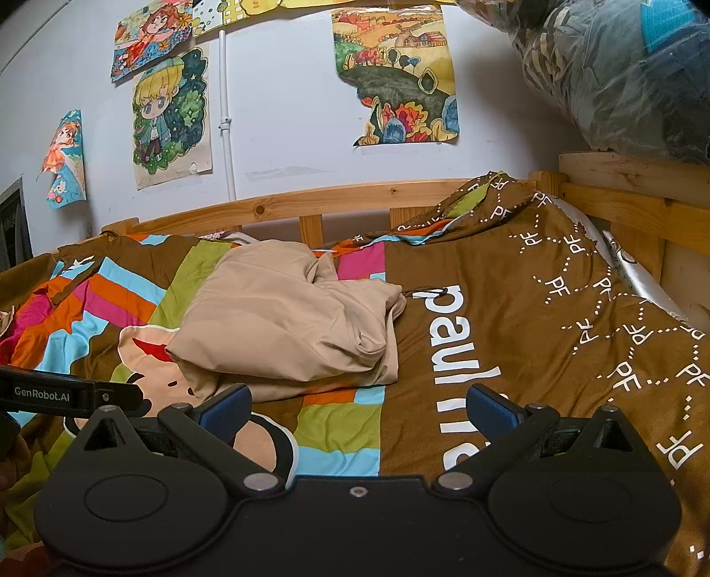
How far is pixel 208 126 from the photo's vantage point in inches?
26.00

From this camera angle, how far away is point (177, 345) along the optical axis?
31.7cm

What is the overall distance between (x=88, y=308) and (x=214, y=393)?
1.003 ft

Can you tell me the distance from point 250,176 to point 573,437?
78.7 centimetres

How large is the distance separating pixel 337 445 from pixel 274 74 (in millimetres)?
762

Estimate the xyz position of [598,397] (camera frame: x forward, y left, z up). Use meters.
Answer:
(0.214, -0.198, -0.075)

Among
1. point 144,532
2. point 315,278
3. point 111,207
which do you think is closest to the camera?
point 144,532

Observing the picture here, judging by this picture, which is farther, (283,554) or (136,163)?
(136,163)

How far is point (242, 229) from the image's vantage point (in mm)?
689

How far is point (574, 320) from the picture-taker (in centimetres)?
31.2

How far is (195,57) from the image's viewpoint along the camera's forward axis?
0.588 meters

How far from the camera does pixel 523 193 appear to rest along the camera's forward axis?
465mm

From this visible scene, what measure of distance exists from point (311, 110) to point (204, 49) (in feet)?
1.180

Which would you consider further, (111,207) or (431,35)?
(111,207)

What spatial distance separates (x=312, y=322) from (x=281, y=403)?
0.097m

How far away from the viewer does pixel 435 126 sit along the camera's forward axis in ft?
2.095

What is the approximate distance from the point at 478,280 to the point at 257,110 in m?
0.615

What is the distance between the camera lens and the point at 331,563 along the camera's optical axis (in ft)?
0.121

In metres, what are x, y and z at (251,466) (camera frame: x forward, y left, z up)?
(0.061, 0.022, -0.033)

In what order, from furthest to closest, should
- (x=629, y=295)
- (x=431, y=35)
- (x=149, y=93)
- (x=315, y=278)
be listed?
1. (x=149, y=93)
2. (x=431, y=35)
3. (x=315, y=278)
4. (x=629, y=295)

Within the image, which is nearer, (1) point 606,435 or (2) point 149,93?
(1) point 606,435

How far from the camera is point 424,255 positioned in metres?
0.550

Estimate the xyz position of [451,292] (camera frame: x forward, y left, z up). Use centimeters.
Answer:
(45.4, -12.9, 1.9)
